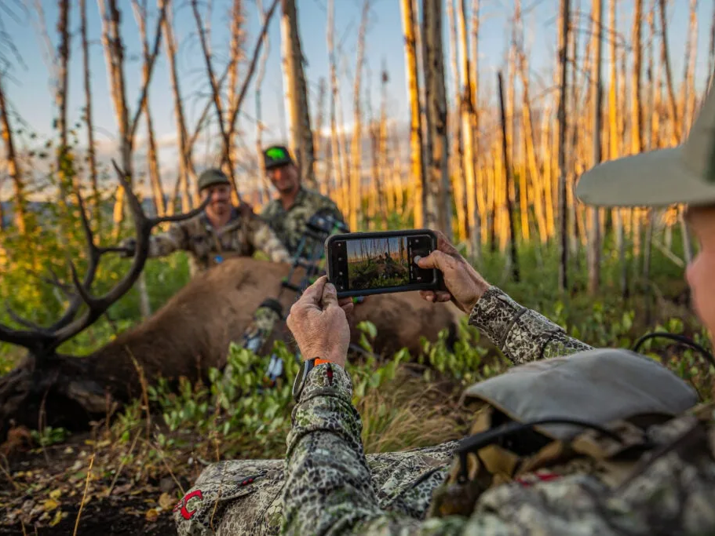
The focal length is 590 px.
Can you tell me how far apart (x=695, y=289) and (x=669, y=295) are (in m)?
6.39

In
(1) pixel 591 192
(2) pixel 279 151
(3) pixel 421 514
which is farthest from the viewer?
(2) pixel 279 151

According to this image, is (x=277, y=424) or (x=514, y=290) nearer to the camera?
(x=277, y=424)

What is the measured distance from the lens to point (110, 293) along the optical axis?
12.9ft

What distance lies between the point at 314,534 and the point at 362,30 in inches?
652

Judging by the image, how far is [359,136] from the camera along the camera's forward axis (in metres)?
16.8

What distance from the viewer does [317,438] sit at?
1.16 metres

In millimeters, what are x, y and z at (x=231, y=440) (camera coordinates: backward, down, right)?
(-3249, 952, -696)

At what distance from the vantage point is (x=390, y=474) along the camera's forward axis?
5.32ft

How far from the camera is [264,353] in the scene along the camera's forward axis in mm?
4132

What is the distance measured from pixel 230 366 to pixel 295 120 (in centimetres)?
322

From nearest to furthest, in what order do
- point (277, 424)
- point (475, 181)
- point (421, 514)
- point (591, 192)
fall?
point (591, 192) < point (421, 514) < point (277, 424) < point (475, 181)

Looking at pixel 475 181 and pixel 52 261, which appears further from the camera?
pixel 475 181

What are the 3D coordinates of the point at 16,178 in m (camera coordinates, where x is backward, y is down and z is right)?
(-6.30, -0.95, -3.62)

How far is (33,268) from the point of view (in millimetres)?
5857

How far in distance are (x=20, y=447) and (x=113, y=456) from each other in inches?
21.5

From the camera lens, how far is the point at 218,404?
3.21 metres

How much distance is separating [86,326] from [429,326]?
240 centimetres

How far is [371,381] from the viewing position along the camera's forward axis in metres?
3.03

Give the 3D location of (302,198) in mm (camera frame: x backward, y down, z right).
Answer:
(-5443, -638, -507)

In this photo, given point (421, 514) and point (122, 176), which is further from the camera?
point (122, 176)

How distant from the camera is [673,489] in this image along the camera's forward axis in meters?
0.72

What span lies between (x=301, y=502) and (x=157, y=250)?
444cm
